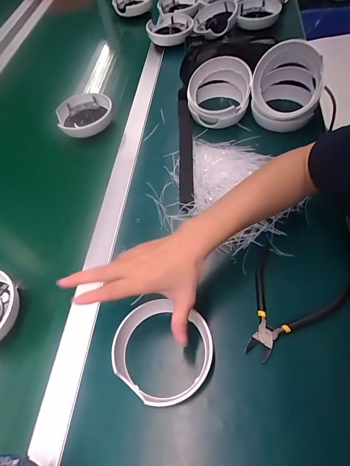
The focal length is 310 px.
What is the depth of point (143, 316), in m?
0.357
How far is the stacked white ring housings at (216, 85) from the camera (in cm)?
59.6
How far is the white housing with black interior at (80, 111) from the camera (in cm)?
64.7
